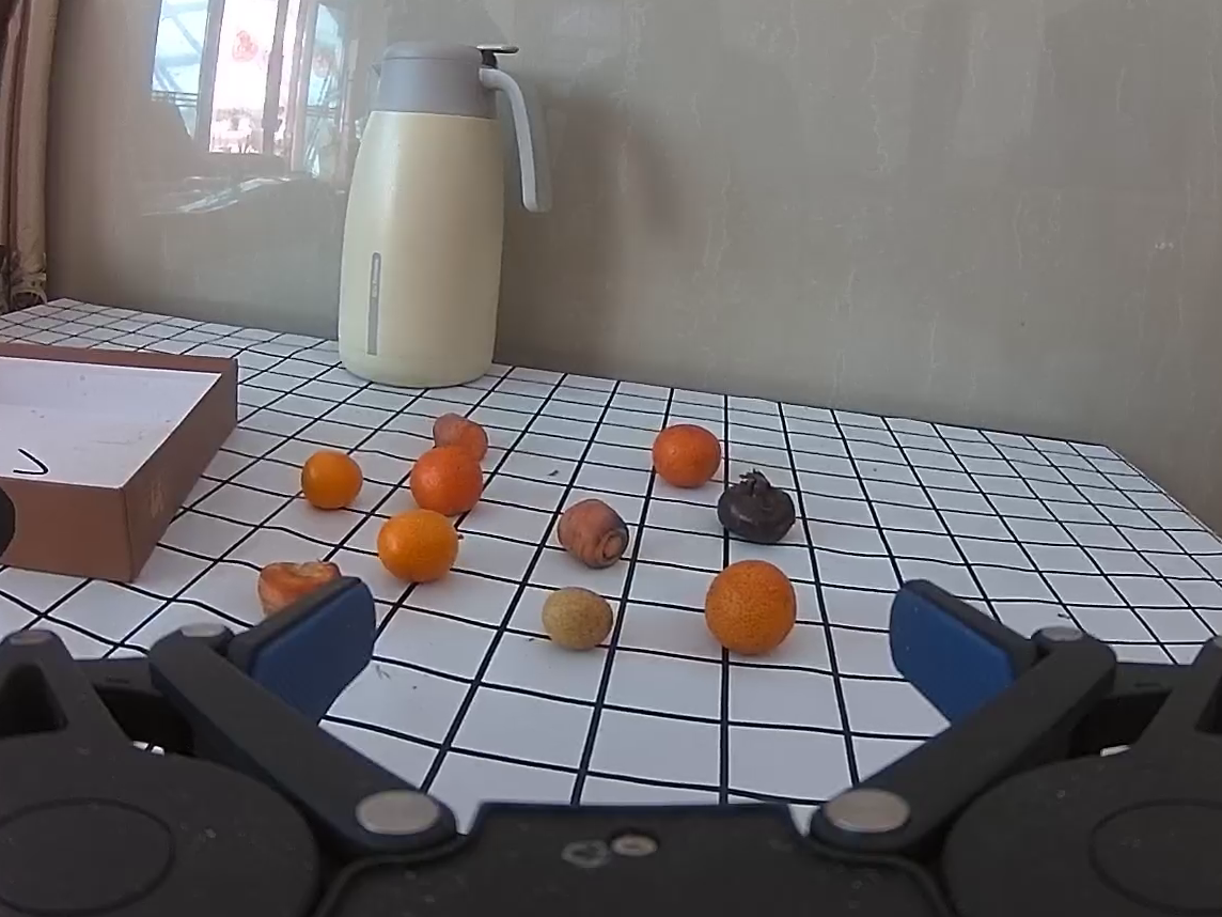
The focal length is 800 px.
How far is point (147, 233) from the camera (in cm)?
78.0
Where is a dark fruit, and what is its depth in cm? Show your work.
Pixel: (758, 512)
Endpoints: (725, 487), (784, 535)
Apparent size = √((784 - 725)² + (535 - 487)²) = 76 px
Actual size ≈ 4.3 cm
Distance from the camera = focal length × actual size / apparent size = 800 × 4.3 / 76 = 45.3 cm
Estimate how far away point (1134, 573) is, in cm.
43.1
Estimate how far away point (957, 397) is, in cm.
72.8
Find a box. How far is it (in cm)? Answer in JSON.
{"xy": [99, 445], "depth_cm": 43.0}
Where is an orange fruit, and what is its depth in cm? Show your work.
Pixel: (752, 599)
Endpoints: (750, 559), (750, 654)
Apparent size = 654 - 559 = 95 px
Actual size ≈ 4.1 cm
Distance from the camera = focal length × actual size / apparent size = 800 × 4.1 / 95 = 34.5 cm
